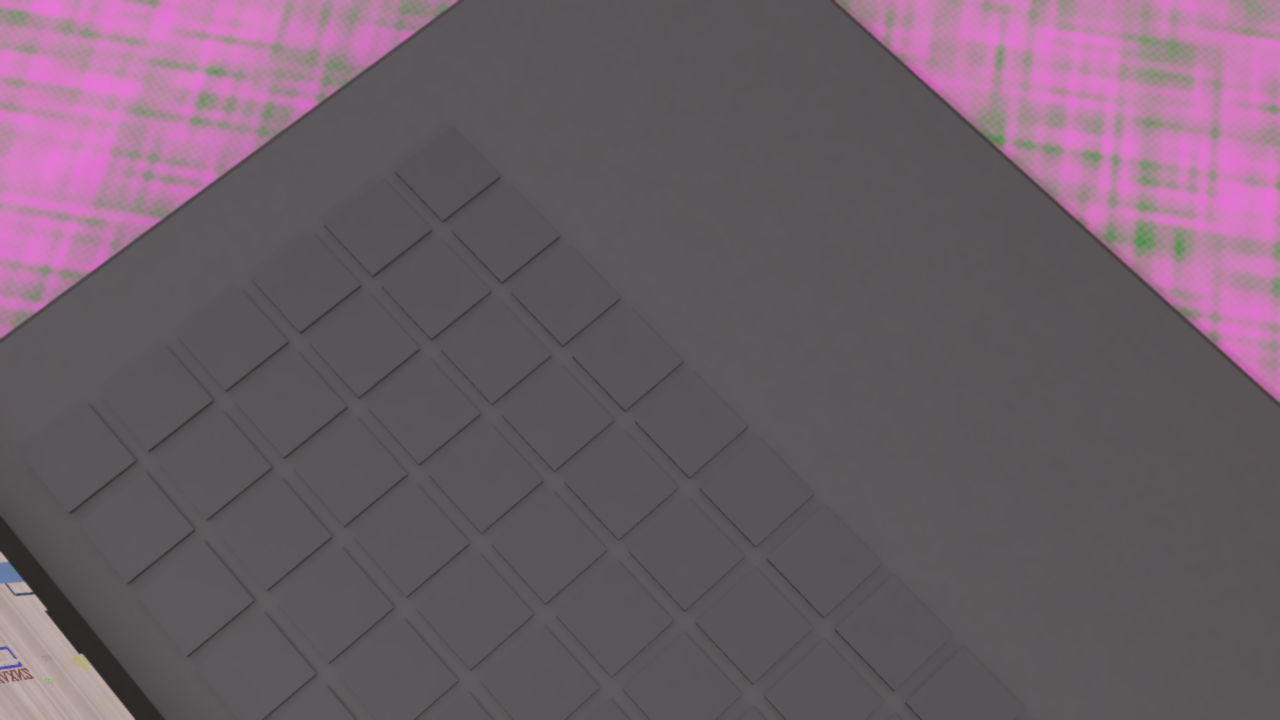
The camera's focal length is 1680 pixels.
dist the surface at column 1067, row 426 to the surface at column 996, row 502 - 23 mm
the surface at column 996, row 502 distance from lens - 335 mm
the surface at column 748, row 81 or the surface at column 506, row 709 nearer camera - The surface at column 506, row 709
depth to the surface at column 181, row 687 - 318 mm
depth of the surface at column 1067, row 426 - 341 mm
